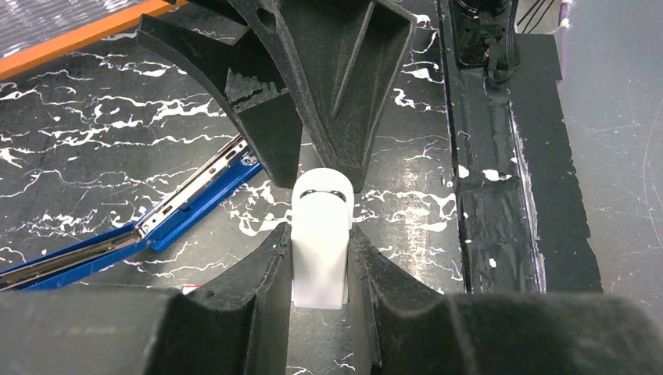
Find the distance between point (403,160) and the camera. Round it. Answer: 0.35 m.
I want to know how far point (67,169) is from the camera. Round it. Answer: 0.36 m.
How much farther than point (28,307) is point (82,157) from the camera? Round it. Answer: 0.34 m.
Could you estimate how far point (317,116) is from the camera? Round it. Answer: 0.14 m.
